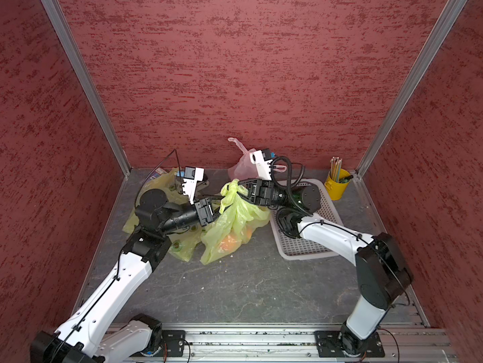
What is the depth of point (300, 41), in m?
0.803
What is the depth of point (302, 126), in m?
1.063
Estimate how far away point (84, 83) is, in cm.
89.9
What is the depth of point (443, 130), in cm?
78.8
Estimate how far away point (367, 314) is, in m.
0.573
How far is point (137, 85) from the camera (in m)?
0.927
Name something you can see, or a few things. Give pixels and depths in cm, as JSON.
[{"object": "yellow pencil cup", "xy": [337, 190], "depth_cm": 107.1}, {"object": "colored pencils bundle", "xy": [336, 162], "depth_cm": 102.4}]
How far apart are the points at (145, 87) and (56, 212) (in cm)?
54.0
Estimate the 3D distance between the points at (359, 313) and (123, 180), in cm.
114.2
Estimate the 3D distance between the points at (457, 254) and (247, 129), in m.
0.842
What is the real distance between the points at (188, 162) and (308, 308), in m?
0.832
